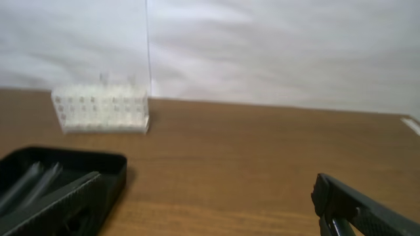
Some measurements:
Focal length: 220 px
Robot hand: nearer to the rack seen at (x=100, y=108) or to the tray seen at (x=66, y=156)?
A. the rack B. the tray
B. the tray

